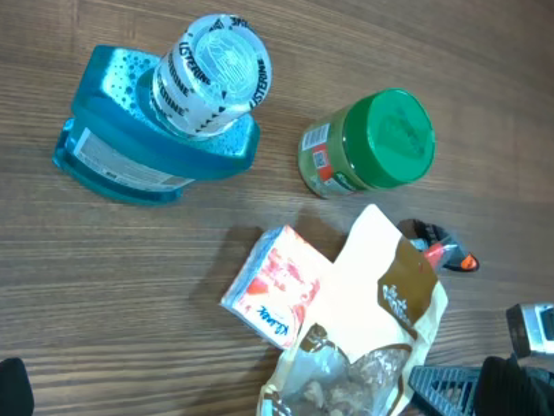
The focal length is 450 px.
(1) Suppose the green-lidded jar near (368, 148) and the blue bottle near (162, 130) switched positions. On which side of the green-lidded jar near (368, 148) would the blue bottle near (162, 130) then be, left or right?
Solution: Right
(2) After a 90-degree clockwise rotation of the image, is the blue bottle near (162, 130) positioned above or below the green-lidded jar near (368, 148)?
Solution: Above
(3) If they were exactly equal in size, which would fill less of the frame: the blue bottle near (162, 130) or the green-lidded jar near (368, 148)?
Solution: The green-lidded jar
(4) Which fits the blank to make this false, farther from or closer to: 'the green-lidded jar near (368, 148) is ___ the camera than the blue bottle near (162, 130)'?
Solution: Closer to
